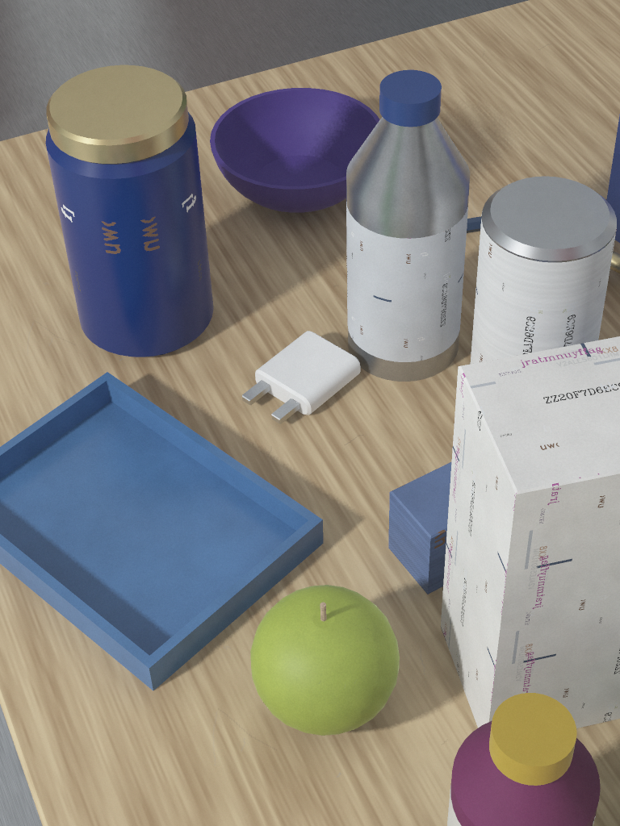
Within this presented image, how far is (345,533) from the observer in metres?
0.713

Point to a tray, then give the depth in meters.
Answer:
[142,527], 0.715 meters

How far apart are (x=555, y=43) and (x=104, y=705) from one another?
0.617 meters

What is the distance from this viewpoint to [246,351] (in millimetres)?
809

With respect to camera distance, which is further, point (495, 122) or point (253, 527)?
point (495, 122)

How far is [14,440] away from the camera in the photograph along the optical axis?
739 millimetres

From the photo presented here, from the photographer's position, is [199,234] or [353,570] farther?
[199,234]

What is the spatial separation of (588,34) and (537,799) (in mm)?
686

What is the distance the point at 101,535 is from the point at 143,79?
237 millimetres

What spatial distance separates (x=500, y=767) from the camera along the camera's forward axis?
503 millimetres

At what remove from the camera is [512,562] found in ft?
1.741

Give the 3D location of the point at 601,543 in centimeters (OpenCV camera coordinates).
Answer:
(11.0, 4.9, 53.5)

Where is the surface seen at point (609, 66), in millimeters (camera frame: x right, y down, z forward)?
(213, -246, 1005)

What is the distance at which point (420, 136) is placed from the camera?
0.693m

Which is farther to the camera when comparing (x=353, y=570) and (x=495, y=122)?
(x=495, y=122)

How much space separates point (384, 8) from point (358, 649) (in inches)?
78.31

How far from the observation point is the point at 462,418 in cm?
55.6

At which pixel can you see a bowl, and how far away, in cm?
(291,147), 93.3 cm

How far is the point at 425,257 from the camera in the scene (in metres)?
0.726
